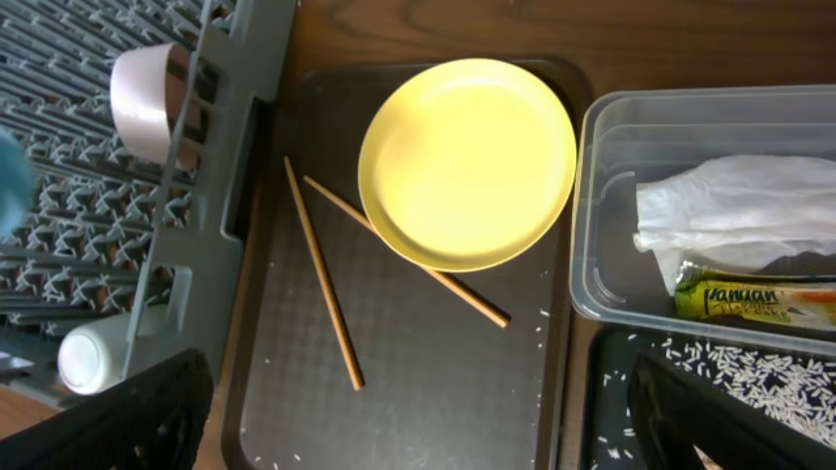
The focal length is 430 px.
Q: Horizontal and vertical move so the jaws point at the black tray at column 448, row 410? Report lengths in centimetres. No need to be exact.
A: Right 3 cm, down 20 cm
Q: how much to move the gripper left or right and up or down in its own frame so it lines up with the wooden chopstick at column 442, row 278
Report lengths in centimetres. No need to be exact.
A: Right 2 cm, down 11 cm
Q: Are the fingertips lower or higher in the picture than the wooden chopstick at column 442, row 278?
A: Lower
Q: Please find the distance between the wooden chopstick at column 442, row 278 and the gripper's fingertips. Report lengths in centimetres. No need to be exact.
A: ~27 cm
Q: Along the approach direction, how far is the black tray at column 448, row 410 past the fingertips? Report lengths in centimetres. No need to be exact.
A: ~18 cm
